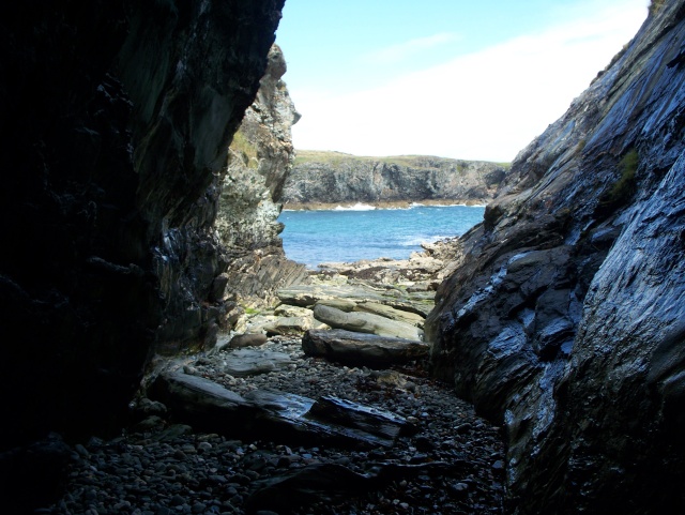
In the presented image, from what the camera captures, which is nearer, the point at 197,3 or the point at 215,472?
the point at 215,472

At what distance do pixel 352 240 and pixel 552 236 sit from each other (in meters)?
55.2

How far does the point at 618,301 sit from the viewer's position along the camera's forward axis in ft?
20.3

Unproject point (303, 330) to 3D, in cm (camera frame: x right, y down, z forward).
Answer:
(-123, 230, 1750)

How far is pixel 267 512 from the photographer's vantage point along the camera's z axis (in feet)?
20.4

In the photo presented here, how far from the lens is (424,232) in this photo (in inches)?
3140

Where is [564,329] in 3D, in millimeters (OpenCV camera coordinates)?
(3415, 1103, 8516)

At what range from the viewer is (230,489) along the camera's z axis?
6754 mm

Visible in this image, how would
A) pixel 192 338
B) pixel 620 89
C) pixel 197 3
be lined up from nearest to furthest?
pixel 197 3 → pixel 192 338 → pixel 620 89

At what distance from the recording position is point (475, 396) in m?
10.1

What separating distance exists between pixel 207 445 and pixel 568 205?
10097mm

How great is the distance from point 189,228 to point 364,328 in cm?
583

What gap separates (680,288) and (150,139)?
839 centimetres

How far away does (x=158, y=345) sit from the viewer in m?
12.1

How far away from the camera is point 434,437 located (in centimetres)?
855

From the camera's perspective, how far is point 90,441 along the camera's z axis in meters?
7.83

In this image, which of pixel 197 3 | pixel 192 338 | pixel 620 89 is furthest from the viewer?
pixel 620 89

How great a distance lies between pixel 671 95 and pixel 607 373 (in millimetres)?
8172

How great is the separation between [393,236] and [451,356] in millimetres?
62721

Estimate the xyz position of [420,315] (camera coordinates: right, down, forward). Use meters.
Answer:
(2.78, 2.07, 19.86)

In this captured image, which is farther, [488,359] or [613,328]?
[488,359]

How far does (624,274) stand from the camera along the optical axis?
6484 mm
